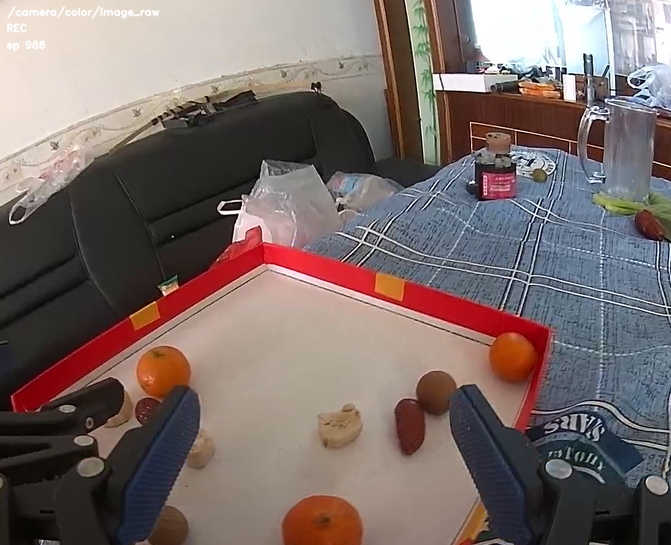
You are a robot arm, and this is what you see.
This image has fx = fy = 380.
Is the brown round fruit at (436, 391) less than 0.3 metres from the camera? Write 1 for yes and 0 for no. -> 1
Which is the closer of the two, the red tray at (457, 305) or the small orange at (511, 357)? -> The small orange.
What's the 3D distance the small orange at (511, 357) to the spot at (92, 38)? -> 1.345 metres.
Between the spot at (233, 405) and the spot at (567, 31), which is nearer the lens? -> The spot at (233, 405).
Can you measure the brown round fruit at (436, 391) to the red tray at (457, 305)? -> 0.077 metres.
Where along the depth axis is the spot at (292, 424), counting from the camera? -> 0.197 metres.
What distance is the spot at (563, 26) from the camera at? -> 2.562 metres.
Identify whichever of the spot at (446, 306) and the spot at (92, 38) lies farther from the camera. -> The spot at (92, 38).
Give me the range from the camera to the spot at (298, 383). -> 0.225 metres.
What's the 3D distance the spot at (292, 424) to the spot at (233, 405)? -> 0.040 metres.
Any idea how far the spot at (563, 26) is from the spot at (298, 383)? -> 4.001 metres.
